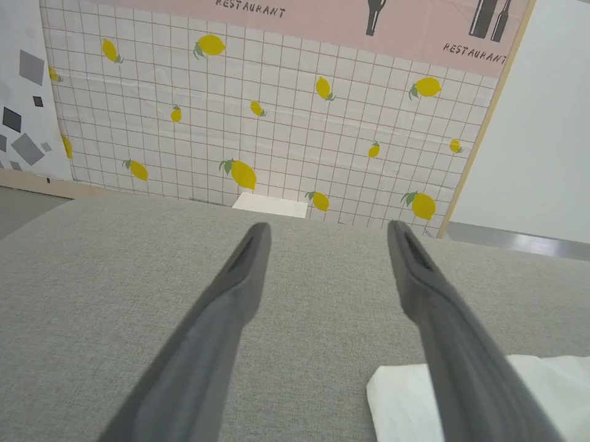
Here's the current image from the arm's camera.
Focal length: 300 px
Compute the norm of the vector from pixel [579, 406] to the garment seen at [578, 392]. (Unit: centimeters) 1.5
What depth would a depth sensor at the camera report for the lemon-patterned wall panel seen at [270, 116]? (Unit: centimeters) 89.0
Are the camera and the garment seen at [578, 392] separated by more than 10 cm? Yes
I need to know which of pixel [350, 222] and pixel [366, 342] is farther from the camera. pixel [350, 222]
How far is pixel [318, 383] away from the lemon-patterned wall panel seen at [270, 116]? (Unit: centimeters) 78.4
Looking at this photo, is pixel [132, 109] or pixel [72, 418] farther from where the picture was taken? pixel [132, 109]
